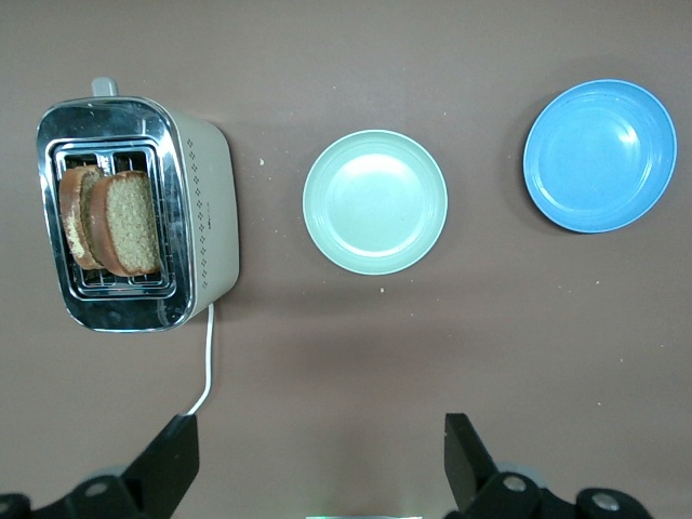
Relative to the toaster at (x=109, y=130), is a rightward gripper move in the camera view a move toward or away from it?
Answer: away from
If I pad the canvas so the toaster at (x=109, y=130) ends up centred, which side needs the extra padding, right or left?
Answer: left
